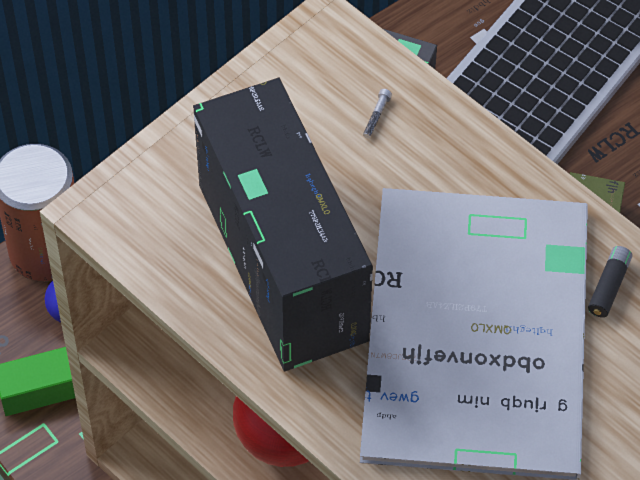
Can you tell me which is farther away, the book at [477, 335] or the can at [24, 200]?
The can.
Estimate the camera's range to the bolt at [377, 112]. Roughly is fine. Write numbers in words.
One hundred fifty-two centimetres.
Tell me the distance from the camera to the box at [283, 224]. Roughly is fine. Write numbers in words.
One hundred thirty-six centimetres.
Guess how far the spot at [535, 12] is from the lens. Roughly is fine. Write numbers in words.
Two hundred two centimetres.
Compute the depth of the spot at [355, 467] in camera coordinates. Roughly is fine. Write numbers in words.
One hundred thirty-eight centimetres.
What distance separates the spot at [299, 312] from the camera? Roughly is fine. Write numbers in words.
One hundred thirty-six centimetres.
